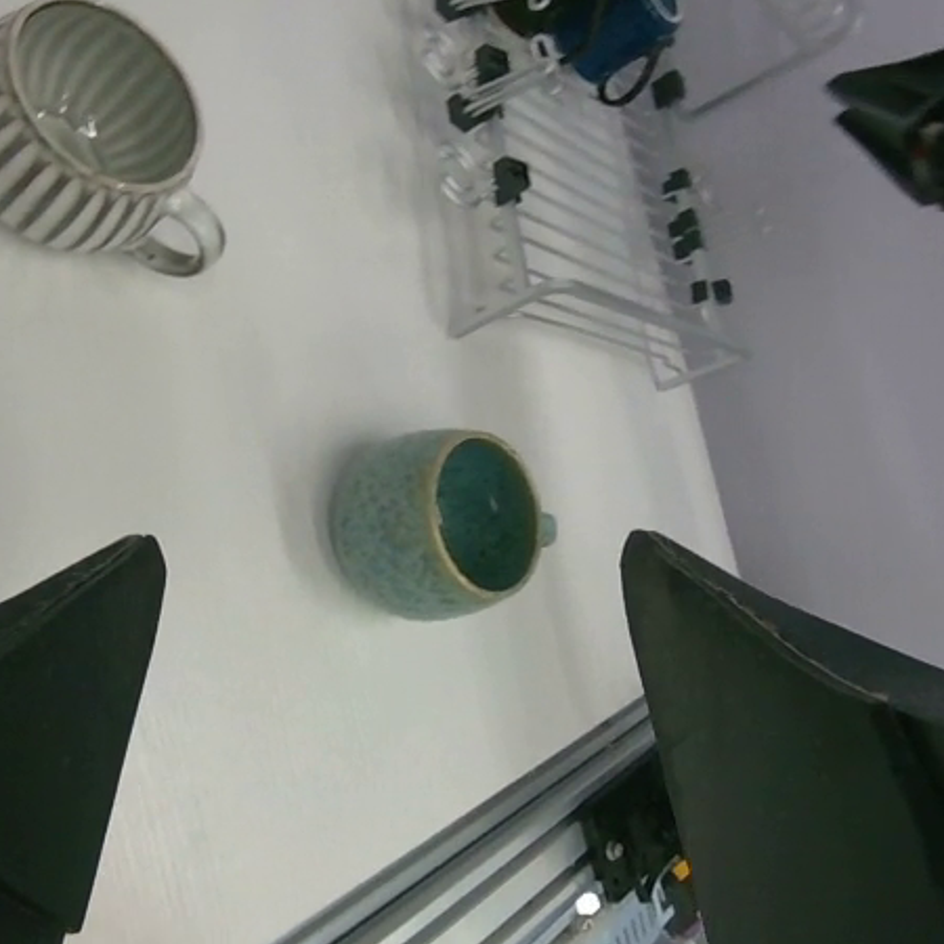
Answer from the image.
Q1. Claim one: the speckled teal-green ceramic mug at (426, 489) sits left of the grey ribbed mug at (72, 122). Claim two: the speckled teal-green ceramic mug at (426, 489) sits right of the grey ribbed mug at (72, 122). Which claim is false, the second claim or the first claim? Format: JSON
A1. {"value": "the first claim"}

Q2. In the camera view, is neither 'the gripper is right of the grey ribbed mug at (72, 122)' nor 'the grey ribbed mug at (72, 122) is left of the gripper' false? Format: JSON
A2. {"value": "yes"}

